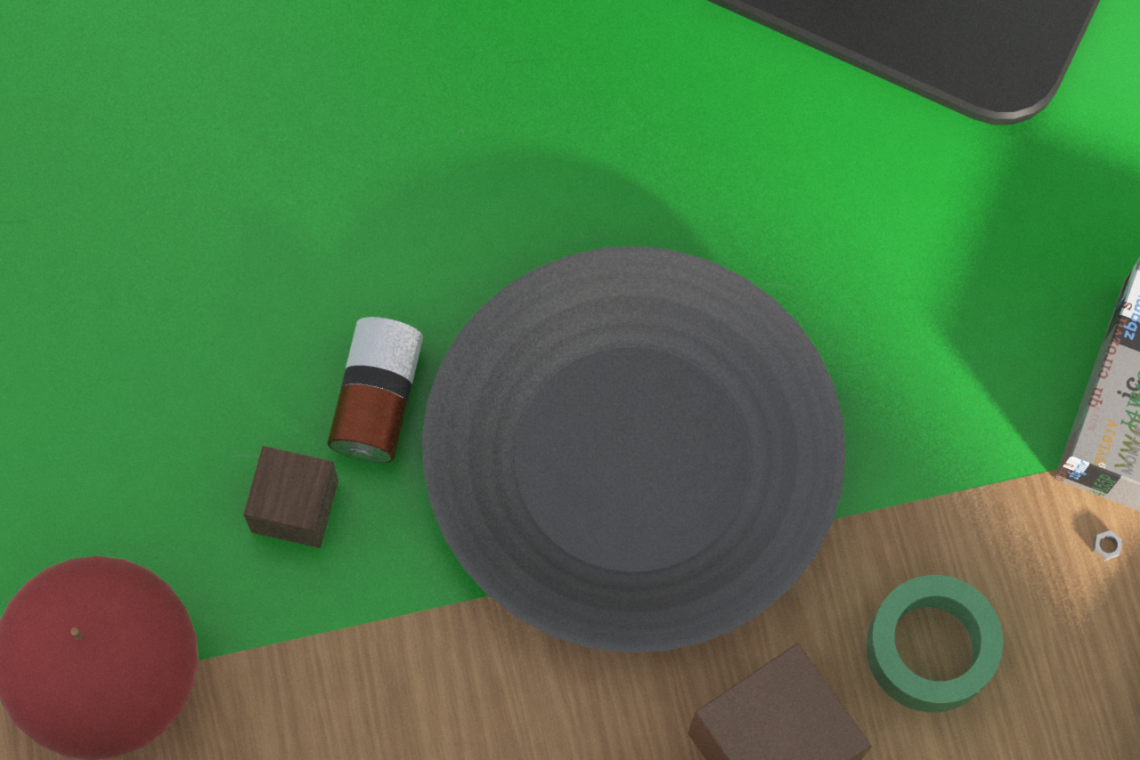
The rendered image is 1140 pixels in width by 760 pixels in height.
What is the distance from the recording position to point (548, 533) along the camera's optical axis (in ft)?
3.107

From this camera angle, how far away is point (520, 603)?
921 millimetres

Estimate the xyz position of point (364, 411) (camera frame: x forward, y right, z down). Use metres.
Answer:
(0.938, -0.077, 0.012)

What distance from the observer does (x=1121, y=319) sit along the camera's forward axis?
949mm

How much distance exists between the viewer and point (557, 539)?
94.6cm

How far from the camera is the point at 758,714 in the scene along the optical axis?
34.87 inches

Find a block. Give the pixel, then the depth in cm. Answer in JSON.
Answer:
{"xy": [291, 497], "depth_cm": 92.6}

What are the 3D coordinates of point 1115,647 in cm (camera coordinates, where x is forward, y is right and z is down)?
(94.1, 20.4, 10.0)

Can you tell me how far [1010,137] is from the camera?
1.004 m

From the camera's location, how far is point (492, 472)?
3.115 ft

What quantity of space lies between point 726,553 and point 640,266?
0.116m

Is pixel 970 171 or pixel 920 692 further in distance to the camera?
pixel 970 171

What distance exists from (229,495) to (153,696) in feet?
0.340

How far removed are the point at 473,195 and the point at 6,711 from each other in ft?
0.888

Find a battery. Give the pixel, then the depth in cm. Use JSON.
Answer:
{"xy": [375, 390], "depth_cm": 94.1}

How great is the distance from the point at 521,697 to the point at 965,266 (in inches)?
9.61

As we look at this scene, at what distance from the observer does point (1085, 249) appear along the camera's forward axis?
0.990 m
